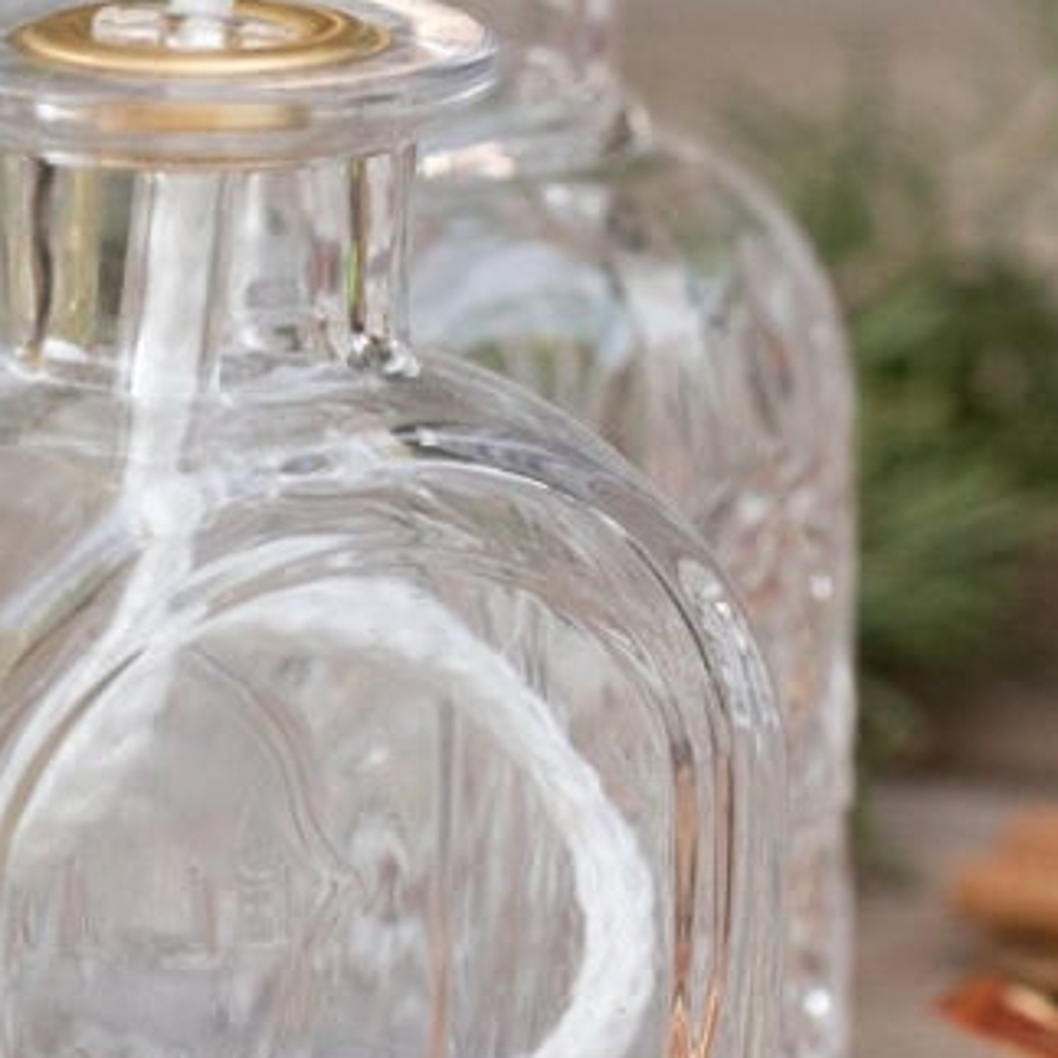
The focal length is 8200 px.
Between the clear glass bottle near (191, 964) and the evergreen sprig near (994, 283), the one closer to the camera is the clear glass bottle.
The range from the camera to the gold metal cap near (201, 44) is 55 centimetres.
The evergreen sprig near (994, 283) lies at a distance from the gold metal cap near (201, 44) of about 34 centimetres.
